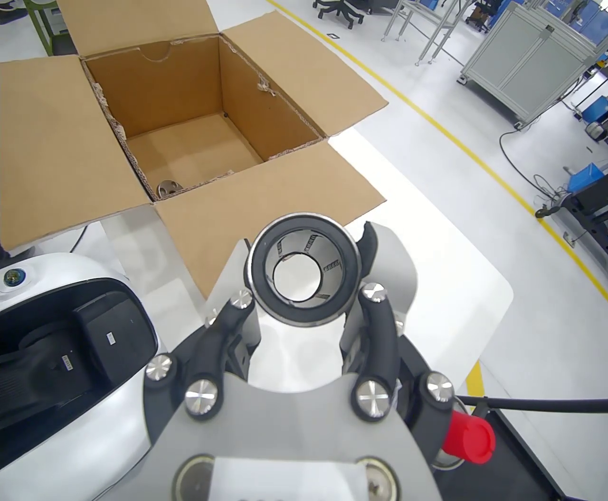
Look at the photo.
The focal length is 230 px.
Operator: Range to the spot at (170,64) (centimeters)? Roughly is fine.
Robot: Close to 38 centimeters.
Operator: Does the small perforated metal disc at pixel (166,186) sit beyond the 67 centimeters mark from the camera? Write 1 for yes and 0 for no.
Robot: 0
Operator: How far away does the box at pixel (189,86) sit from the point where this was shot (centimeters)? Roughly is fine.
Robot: I'd estimate 44 centimeters.
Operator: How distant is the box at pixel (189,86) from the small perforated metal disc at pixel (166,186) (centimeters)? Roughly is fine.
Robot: Approximately 22 centimeters.
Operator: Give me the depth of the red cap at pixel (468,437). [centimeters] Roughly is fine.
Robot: About 16 centimeters from the camera.
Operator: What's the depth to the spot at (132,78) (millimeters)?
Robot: It's roughly 366 millimeters from the lens.
